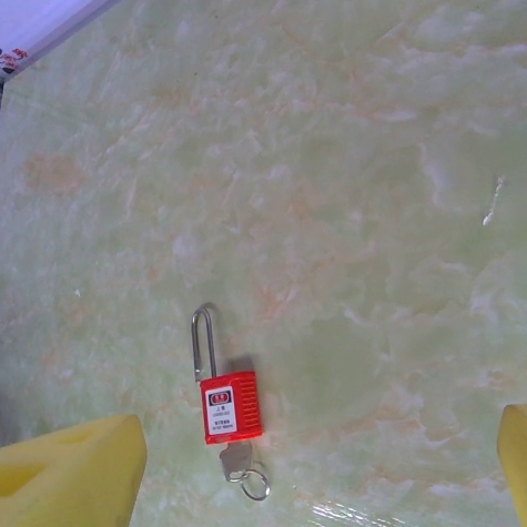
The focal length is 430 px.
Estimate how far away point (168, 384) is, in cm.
36.8
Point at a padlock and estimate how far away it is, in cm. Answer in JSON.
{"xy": [229, 396], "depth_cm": 29.8}
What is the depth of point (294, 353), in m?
0.30
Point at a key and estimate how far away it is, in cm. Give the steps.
Pixel: (236, 457)
Endpoints: (221, 462), (251, 462)
Size in the image = 251 − 221 = 30 px
True size ≈ 2.1 cm
Depth = focal length × true size / size in the image = 430 × 2.1 / 30 = 30.1 cm
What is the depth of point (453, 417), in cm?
23.1
